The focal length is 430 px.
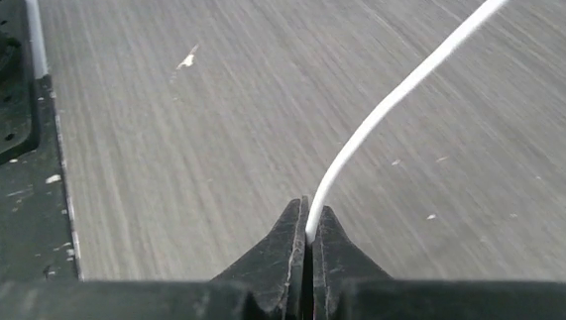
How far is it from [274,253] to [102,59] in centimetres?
28.5

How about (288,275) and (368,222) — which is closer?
(288,275)

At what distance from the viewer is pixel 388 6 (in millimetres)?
280

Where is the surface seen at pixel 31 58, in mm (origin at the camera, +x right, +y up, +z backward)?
(-196, 79, -351)

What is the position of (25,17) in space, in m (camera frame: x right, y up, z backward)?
(-0.220, 0.123, -0.386)

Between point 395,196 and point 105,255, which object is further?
point 105,255

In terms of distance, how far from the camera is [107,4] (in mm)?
371

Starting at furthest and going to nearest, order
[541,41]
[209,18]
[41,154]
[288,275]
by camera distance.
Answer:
1. [209,18]
2. [41,154]
3. [541,41]
4. [288,275]

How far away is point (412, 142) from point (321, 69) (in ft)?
0.257

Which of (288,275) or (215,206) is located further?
(215,206)

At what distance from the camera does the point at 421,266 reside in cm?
18.6

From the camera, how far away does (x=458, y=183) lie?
0.202m

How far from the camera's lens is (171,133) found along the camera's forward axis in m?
0.271

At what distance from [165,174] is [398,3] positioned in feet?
0.607

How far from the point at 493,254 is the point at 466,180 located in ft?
0.124

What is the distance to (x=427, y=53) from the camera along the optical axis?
0.249m

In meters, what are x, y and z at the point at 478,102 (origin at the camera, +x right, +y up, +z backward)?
(0.105, 0.031, -0.223)

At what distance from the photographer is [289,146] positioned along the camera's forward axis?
0.241 metres

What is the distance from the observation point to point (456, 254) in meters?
0.185

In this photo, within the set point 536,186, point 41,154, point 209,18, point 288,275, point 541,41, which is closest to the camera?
point 288,275

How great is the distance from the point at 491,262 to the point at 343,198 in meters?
0.074

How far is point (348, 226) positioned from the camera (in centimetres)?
20.6

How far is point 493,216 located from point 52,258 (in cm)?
23.1
